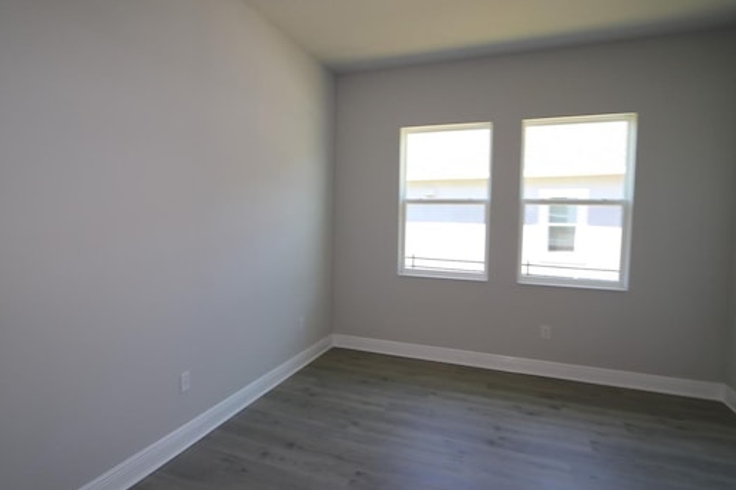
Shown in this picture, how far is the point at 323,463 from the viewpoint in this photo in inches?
86.2

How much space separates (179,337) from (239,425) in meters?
0.77

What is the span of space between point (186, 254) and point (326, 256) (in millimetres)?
1853

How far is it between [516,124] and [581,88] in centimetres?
56

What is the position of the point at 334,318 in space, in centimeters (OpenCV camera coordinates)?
(-37, 79, 418)

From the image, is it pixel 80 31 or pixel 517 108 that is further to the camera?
pixel 517 108

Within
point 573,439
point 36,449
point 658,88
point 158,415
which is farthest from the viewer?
point 658,88

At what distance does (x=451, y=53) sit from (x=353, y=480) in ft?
10.9

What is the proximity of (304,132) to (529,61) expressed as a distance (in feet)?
6.74

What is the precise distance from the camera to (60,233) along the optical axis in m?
1.58

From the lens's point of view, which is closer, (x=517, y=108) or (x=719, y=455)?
(x=719, y=455)

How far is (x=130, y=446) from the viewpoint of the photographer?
197 centimetres

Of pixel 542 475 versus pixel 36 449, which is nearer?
pixel 36 449

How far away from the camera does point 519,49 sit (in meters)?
3.32

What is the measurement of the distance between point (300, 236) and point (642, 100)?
3.02m

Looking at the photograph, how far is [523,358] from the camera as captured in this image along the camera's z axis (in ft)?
11.8

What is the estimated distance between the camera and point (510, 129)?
3.48 metres

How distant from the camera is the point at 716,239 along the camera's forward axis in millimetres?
3102

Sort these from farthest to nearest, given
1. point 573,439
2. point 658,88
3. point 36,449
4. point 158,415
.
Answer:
1. point 658,88
2. point 573,439
3. point 158,415
4. point 36,449

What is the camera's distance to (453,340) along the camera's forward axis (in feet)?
12.4

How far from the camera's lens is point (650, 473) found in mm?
2223

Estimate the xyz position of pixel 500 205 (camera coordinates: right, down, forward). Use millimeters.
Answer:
(1199, -367, 3568)

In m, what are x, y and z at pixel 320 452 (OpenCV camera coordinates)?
(-0.28, 1.21, 2.29)
